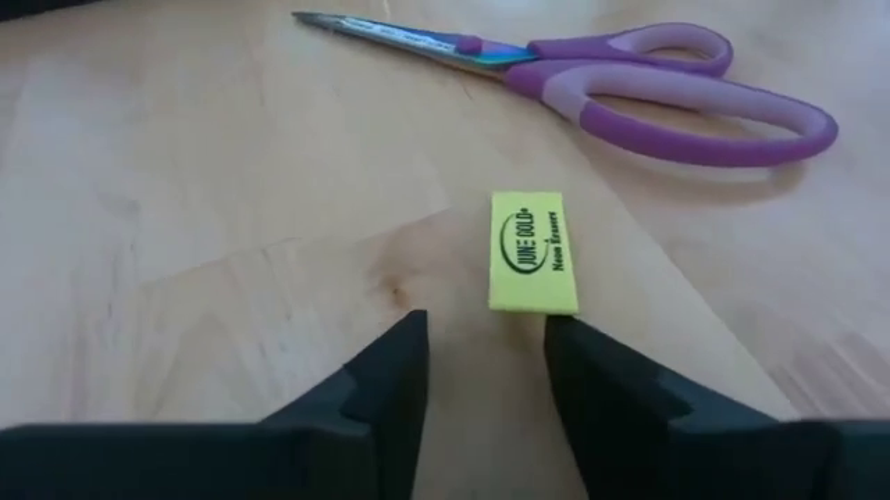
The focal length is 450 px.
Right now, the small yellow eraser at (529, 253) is 0.023 m from the gripper tips.
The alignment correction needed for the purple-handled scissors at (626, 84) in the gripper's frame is 0.043 m to the right and 0.058 m up.
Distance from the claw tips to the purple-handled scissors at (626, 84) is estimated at 0.086 m.
